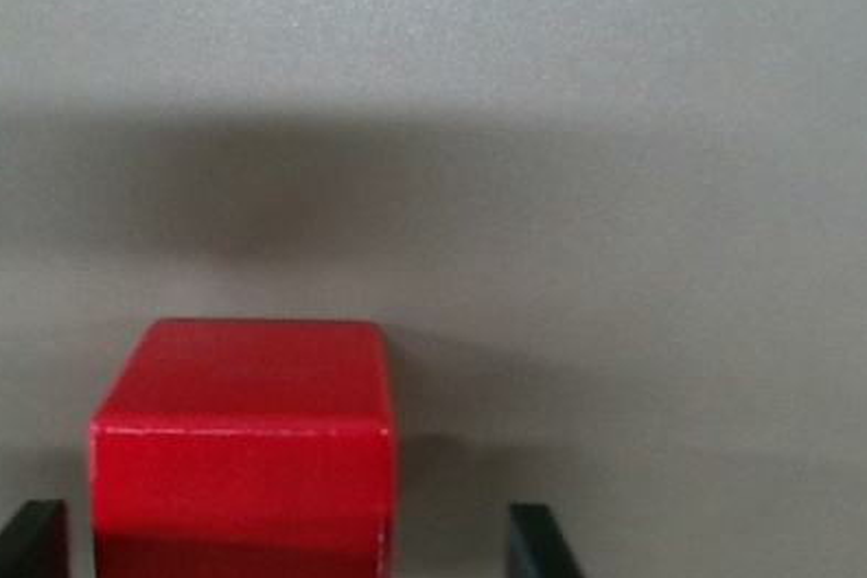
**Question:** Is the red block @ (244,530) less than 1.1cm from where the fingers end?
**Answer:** No.

